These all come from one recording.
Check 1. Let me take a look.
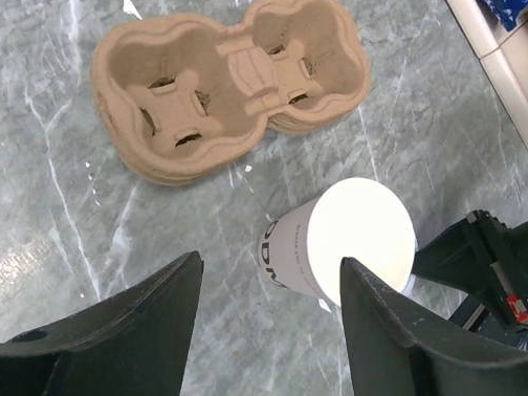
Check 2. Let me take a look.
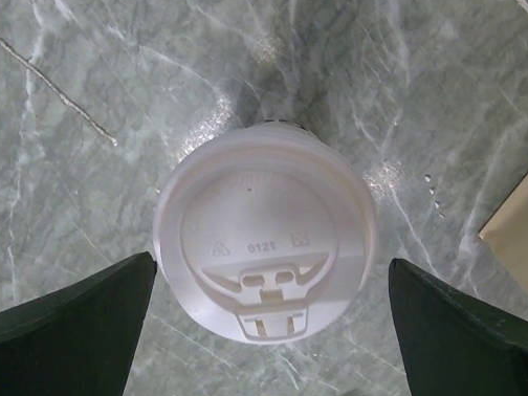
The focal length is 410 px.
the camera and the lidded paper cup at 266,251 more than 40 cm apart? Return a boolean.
False
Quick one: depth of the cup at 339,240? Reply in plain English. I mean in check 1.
It's roughly 26.2 cm from the lens.
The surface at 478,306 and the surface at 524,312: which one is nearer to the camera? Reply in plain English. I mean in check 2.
The surface at 478,306, it seems.
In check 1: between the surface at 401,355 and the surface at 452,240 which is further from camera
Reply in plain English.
The surface at 452,240 is more distant.
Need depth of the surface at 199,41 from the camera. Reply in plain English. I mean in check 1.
I'd estimate 30.1 cm.
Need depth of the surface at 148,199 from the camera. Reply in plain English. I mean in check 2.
It's roughly 28.2 cm from the lens.
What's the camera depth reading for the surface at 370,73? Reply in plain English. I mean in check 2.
Around 24.1 cm.
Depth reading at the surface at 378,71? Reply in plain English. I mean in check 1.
Close to 44.7 cm.
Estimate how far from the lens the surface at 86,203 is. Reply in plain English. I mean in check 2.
The camera is 28.6 cm from the surface at 86,203.
